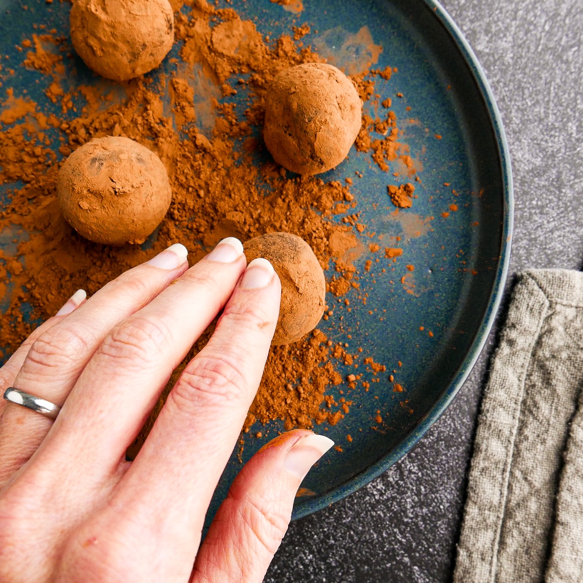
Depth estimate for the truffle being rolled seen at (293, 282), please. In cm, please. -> 15.2 centimetres
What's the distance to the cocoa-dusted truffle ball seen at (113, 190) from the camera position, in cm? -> 15.6 centimetres
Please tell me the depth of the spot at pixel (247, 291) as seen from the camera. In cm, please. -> 14.0 centimetres
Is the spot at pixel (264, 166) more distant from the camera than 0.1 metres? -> yep
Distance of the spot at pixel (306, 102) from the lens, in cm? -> 16.0 centimetres
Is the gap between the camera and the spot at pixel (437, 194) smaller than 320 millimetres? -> yep
